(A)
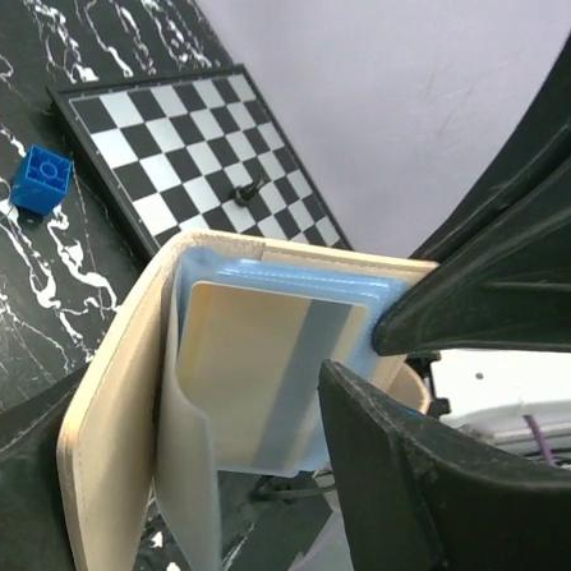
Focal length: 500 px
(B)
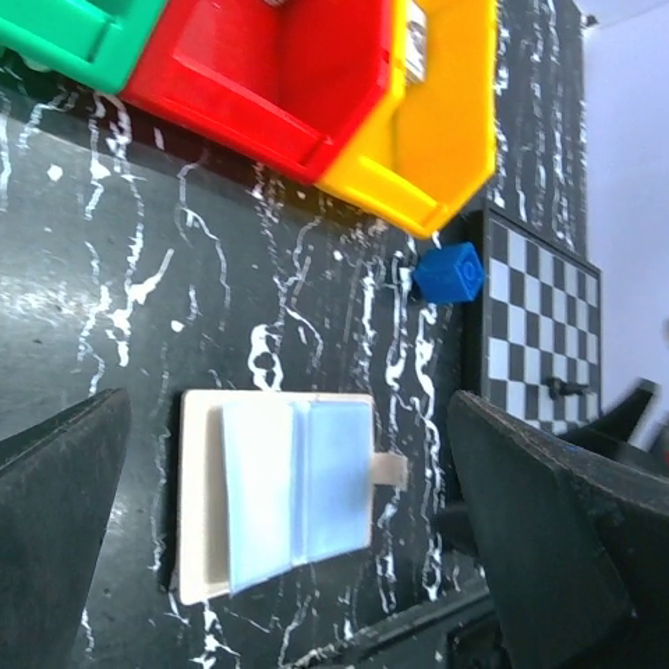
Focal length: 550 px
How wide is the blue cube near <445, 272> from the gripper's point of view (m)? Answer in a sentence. The estimated width of the blue cube near <445, 272> is 0.056 metres.
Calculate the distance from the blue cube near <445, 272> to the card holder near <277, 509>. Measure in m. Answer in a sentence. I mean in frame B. Measured in 3D, the distance from the blue cube near <445, 272> to the card holder near <277, 509> is 0.213 metres.
